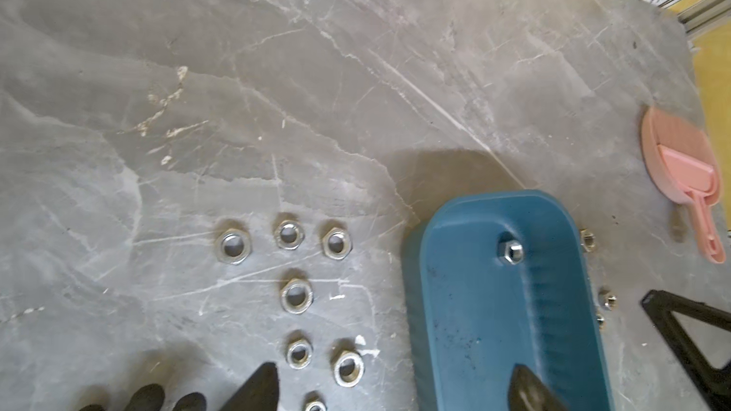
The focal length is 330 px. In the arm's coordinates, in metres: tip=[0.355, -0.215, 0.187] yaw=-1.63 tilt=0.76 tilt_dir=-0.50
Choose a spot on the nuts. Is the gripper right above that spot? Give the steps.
Nuts: pixel (294, 295)
Spot straight below the gripper: (304, 314)
Error right in the picture ≈ -0.007 m
Error up in the picture ≈ 0.014 m
Picture right, in the arm's axes = (cos(yaw), sin(yaw)) = (cos(-1.63), sin(-1.63)) = (-0.059, -0.998)
Picture up, in the arm's axes = (-sin(yaw), cos(yaw)) = (0.998, -0.059)
Move = error right × picture right + error up × picture up = -0.007 × (-0.059, -0.998) + 0.014 × (0.998, -0.059) = (0.014, 0.006) m
New position = tip + move = (0.355, -0.215) + (0.014, 0.006) = (0.369, -0.209) m
Distance to move = √(0.014² + 0.006²) = 0.015 m
Lined up (within 0.02 m)? 0.015 < 0.02, so yes
